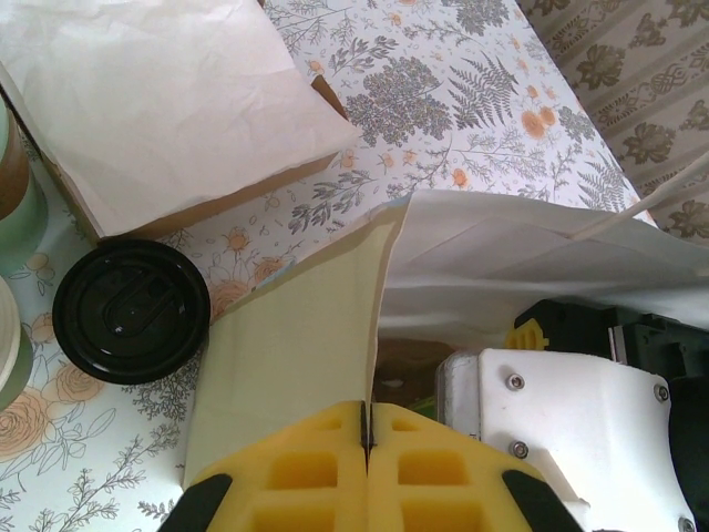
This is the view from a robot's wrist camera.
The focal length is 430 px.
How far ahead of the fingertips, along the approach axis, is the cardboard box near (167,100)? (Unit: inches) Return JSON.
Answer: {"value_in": 10.2}
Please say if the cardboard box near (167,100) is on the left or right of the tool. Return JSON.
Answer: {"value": "left"}
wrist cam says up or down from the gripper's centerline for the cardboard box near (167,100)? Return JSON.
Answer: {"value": "up"}
